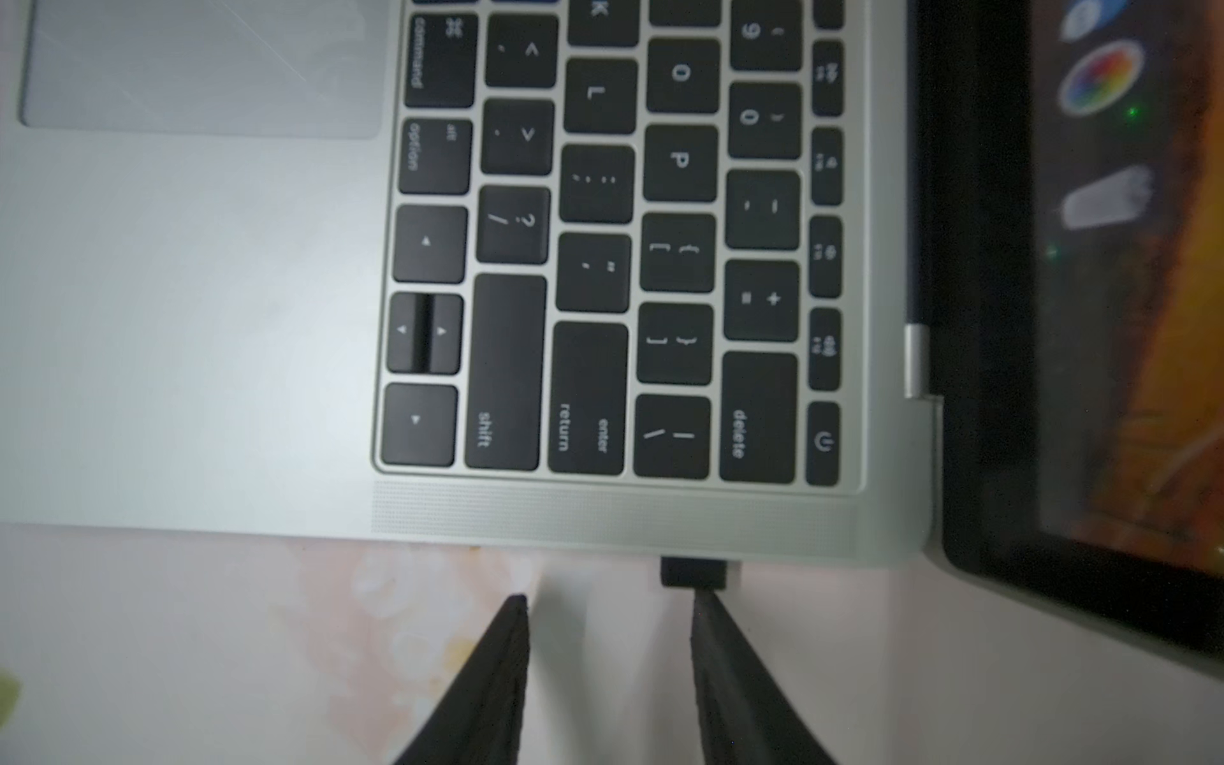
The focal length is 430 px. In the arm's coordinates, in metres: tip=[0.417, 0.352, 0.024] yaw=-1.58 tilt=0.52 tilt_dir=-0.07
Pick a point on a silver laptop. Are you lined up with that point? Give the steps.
Silver laptop: pixel (435, 272)
Spot straight below the gripper: (608, 606)
Gap right in the image ≈ -0.040 m
Gap up in the image ≈ 0.072 m
Image right, in the arm's axes = (cos(yaw), sin(yaw)) = (cos(-1.58), sin(-1.58)) = (-0.009, -1.000)
Image up, in the arm's axes = (-sin(yaw), cos(yaw)) = (1.000, -0.009)
Move = gap right × image right + gap up × image up = -0.040 × (-0.009, -1.000) + 0.072 × (1.000, -0.009) = (0.072, 0.039) m
Target = tip + move = (0.417, 0.352) + (0.072, 0.039) = (0.489, 0.391) m
Distance to move = √(0.072² + 0.039²) = 0.082 m
Lined up (within 0.02 m)? 0.082 ≥ 0.02, so no
